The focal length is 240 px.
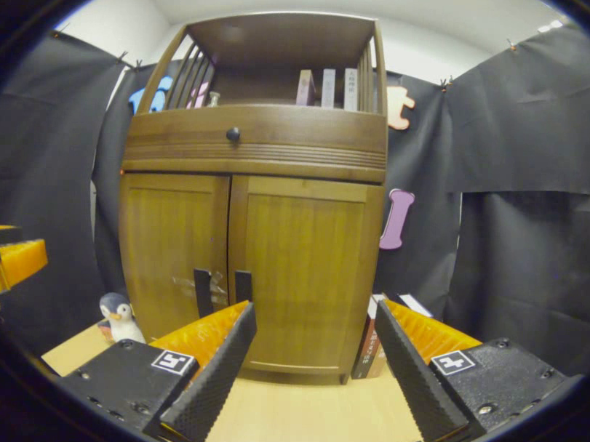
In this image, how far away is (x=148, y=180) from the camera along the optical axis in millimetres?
392

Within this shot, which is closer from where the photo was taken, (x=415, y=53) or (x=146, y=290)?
(x=146, y=290)

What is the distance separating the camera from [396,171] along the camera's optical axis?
3.314 ft

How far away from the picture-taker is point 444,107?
1000 mm

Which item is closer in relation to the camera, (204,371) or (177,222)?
(204,371)

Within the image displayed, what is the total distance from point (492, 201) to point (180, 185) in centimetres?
114.5

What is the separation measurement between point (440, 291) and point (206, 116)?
1.358 meters

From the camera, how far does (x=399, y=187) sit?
40.08 inches

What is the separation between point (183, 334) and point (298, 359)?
0.424 meters

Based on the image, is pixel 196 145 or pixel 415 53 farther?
pixel 415 53

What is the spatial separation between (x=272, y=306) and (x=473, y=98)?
1.414 m

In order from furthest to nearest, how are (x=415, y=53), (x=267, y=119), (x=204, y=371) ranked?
1. (x=415, y=53)
2. (x=267, y=119)
3. (x=204, y=371)

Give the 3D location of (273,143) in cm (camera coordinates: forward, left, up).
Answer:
(36.1, 3.8, 14.3)

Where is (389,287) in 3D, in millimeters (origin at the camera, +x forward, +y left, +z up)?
(1069, -474, -390)

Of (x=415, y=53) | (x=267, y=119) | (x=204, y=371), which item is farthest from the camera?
(x=415, y=53)

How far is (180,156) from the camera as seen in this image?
373 millimetres

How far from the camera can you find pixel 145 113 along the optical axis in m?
0.368

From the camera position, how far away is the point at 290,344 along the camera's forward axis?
16.15 inches

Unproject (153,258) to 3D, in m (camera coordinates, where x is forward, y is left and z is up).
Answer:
(0.412, 0.295, -0.089)

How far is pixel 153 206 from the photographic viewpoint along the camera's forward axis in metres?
0.400

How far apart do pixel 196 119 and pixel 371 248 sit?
0.407 m

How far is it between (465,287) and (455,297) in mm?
113

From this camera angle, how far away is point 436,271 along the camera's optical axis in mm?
1050
